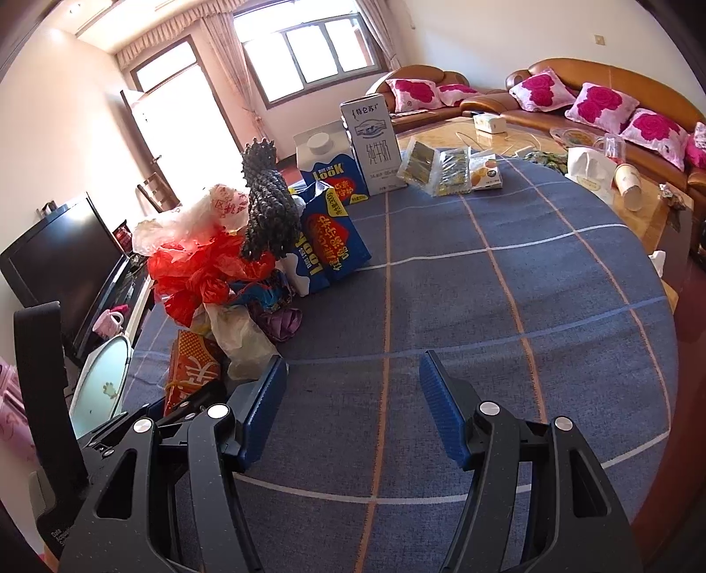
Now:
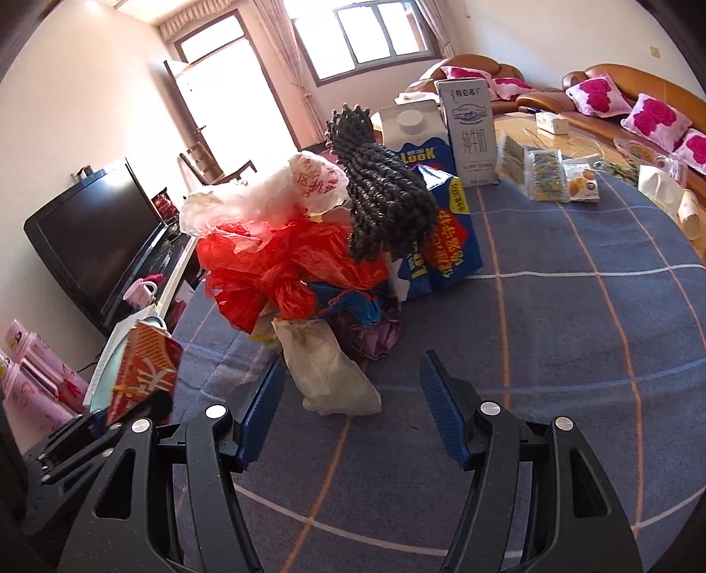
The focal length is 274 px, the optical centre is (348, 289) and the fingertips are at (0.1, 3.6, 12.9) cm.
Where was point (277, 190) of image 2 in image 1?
[200, 214]
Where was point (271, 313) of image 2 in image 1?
[201, 310]
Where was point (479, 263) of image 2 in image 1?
[367, 256]
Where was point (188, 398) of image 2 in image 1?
[147, 393]
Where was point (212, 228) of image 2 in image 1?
[156, 247]
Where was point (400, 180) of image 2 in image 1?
[269, 198]
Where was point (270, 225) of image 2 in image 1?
[199, 242]
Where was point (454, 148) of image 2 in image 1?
[360, 161]
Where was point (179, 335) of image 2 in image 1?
[139, 346]
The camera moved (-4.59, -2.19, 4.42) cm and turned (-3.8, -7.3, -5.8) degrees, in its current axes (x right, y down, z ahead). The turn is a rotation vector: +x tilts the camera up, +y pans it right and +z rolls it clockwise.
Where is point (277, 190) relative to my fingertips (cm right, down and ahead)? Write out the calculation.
In image 1: (200, 214)
Lens distortion: too large to triangulate
Estimated depth ≈ 15.7 cm
Right of the camera ≈ -4.4 cm
Down from the camera ≈ -6.1 cm
Offset = (right, down, depth) - fingertips = (-4.4, -6.1, 15.7) - (0.1, 3.6, 12.9) = (-4.5, -9.7, 2.8) cm
Is that point where the fingertips would close? no
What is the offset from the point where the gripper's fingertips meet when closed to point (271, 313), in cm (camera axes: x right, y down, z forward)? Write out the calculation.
In image 1: (201, 310)
Lens distortion: large, but it mostly cancels out here
With the camera's turn undone = (201, 310) rotated by (3.8, 7.3, 5.8) degrees = (243, 279)
Parallax in y = 279 - 313 = -34 px
Pixels from centre = 279 - 289 = -10 px
Depth = (focal length · move down - pixels from centre · move ahead) / parallax = (274 · (-2.19) - (-10) · 4.42) / (-34) = (-600.06 - (-44.2)) / (-34) = -555.86 / (-34) = 16.3 cm
Right of the camera ≈ -4.8 cm
Down from the camera ≈ 1.5 cm
Offset = (right, down, depth) - fingertips = (-4.8, 1.5, 16.3) - (0.1, 3.6, 12.9) = (-4.9, -2.1, 3.4) cm
Is that point where the fingertips would close? no
